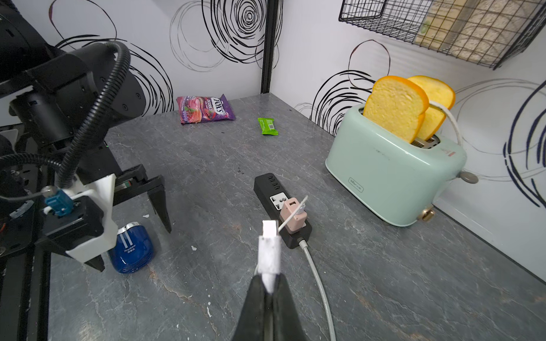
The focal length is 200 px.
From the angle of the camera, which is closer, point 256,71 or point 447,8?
point 447,8

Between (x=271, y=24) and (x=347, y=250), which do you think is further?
(x=271, y=24)

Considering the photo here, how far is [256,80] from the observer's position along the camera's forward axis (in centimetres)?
86.8

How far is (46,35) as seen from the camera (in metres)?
0.45

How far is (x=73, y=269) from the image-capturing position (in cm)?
29.1

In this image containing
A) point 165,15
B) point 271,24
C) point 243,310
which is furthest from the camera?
point 271,24

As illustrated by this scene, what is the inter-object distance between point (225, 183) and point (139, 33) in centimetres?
48.4

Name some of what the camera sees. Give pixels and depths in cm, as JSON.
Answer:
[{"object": "white plug", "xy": [269, 249], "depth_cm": 9.1}]

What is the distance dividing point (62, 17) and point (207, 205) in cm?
54.3

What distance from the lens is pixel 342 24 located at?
0.57 m

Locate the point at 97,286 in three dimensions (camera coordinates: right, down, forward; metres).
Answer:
(-0.256, 0.158, 0.280)

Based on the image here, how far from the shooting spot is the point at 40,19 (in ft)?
1.43

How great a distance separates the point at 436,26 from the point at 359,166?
236 mm

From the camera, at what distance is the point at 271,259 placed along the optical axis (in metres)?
0.09

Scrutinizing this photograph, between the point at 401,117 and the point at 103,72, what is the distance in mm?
429

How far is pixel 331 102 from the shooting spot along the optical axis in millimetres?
677

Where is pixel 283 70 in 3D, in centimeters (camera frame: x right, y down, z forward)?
(4.2, -37.7, 80.5)

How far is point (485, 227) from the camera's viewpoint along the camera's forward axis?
0.46 m
